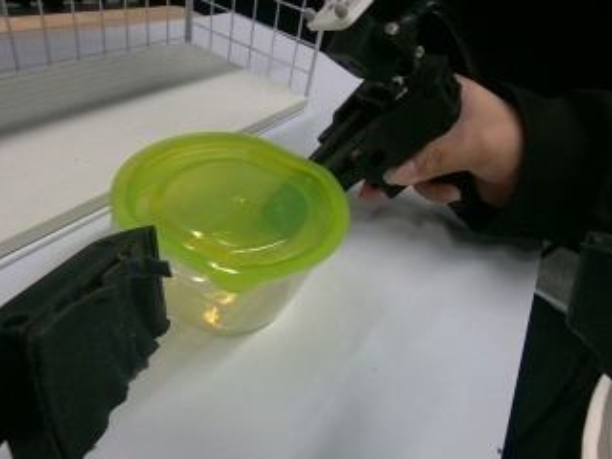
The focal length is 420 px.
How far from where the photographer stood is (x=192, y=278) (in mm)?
159

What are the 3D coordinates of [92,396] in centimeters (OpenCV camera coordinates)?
(-3.4, 2.7, 6.8)

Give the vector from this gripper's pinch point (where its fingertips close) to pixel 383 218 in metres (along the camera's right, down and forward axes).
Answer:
(0.043, -0.016, 0.199)

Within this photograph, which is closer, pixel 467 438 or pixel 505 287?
pixel 467 438

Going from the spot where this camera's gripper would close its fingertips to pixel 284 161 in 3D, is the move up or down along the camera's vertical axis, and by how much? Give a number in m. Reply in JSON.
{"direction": "up", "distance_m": 0.044}

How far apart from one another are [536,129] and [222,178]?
0.625 ft

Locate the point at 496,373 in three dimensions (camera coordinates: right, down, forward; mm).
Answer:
(105, 80, 223)

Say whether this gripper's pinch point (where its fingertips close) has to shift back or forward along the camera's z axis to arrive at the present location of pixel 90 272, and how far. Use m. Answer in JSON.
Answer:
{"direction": "back", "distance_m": 0.041}

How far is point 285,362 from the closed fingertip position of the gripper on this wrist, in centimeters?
11.0

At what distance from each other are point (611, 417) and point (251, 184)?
0.247 meters

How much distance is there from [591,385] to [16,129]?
1.342 ft

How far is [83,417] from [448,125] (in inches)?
8.72

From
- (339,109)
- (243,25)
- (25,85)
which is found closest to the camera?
(339,109)

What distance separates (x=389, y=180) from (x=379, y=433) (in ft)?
0.457

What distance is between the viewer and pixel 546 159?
249 mm

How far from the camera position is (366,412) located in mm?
192

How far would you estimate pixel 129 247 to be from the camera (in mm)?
82

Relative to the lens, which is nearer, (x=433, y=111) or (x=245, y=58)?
(x=433, y=111)

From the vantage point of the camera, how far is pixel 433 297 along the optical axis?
10.19 inches

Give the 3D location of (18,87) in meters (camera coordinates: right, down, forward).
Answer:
(-0.209, -0.104, 0.311)

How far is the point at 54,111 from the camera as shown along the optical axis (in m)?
0.296

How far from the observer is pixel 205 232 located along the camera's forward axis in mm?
190

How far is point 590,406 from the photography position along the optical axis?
0.240m

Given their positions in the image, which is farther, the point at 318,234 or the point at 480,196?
the point at 480,196

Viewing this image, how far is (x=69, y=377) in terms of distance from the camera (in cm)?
6.3

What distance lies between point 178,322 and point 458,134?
0.188 metres

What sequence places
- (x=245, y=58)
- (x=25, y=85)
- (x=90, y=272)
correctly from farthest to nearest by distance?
(x=245, y=58) → (x=25, y=85) → (x=90, y=272)
